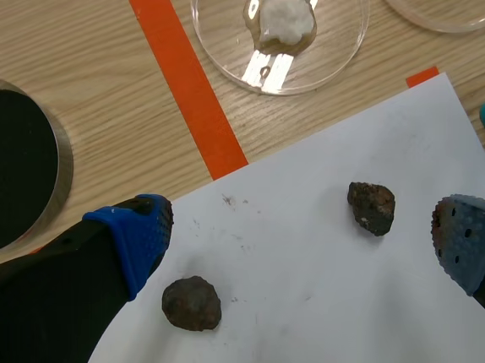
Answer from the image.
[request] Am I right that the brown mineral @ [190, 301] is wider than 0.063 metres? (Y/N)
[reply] N
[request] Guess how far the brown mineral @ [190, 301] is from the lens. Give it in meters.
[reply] Around 0.147 metres
